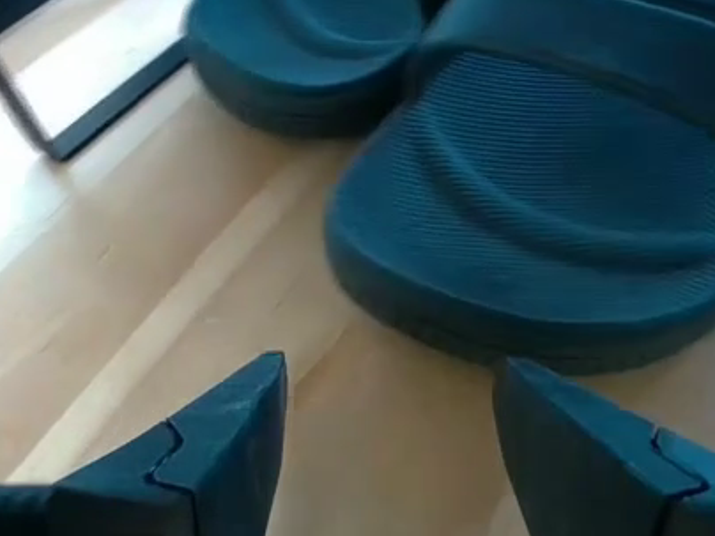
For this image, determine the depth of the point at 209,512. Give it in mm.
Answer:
about 60 mm
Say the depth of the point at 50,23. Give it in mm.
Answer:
about 224 mm
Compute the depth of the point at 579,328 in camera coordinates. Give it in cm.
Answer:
about 11.5 cm
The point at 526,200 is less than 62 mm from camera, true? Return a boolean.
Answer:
false
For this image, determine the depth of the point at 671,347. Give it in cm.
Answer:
about 12.6 cm
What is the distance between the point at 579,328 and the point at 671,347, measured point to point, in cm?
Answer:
about 2.8 cm
